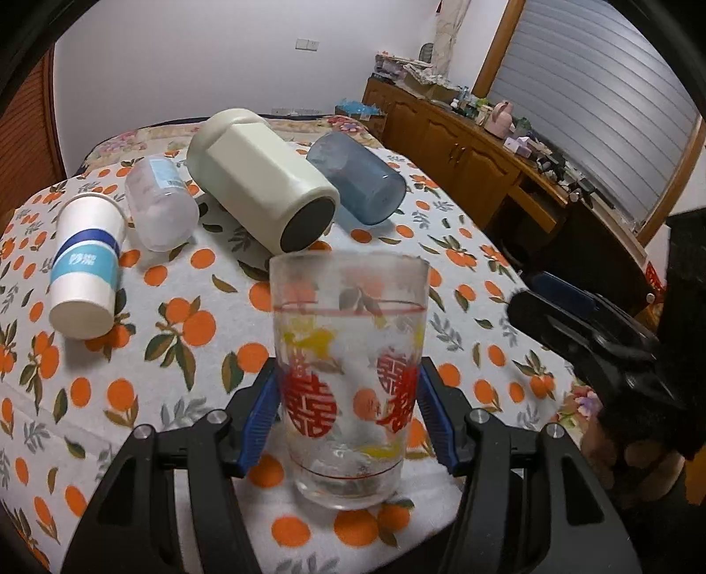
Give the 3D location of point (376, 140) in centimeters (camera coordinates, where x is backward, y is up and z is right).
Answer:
(-112.2, 71.2, 11.9)

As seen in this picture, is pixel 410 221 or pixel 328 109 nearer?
pixel 410 221

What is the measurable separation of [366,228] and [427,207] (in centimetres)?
11.7

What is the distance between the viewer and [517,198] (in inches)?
42.34

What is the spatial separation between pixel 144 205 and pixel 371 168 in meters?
0.200

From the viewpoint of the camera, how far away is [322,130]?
3.688 feet

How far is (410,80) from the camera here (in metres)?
1.405

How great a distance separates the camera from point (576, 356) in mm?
80

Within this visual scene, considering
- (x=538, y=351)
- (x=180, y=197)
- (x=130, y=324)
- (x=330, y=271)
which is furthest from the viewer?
(x=538, y=351)

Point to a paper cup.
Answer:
[86,270]

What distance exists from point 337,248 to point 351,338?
0.553 feet

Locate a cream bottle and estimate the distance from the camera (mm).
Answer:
[260,177], 168 mm

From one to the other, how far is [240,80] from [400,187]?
2.016 m

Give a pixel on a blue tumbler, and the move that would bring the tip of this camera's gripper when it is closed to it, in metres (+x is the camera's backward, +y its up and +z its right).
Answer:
(358, 183), offset (-0.106, 0.136, 0.007)

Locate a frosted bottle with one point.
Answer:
[161,205]

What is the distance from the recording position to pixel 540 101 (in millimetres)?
1074

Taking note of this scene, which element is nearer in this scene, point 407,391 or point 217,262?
point 407,391

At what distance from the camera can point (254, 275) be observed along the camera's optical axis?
0.196 meters

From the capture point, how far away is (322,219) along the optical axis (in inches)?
8.10

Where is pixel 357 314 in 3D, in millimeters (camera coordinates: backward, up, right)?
(-79, -6, 2)

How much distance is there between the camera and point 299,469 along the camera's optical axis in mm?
90
